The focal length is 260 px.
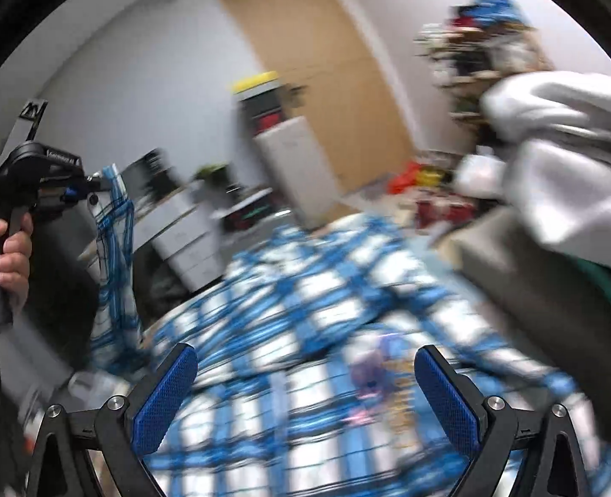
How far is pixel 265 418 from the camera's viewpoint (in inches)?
9.30

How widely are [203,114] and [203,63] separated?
16.32 inches

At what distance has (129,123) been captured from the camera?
145.3 cm

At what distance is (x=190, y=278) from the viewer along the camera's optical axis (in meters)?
1.55

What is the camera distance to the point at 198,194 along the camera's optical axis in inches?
65.27

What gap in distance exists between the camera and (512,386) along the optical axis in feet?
0.44

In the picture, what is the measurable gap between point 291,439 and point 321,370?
0.09 metres

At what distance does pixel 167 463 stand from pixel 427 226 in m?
1.23

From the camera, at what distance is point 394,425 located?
17.0 cm

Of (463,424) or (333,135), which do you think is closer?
(463,424)

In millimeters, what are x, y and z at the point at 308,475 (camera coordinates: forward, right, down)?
(158, 2, 190)

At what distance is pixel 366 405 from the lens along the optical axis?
0.20m

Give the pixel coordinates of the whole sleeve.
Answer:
(115, 247)

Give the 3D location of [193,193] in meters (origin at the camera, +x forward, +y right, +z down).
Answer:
(1.527, -0.712, -0.361)

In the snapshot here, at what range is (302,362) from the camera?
29.0 centimetres

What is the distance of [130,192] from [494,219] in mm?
2035

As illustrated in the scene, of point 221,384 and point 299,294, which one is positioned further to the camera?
point 299,294
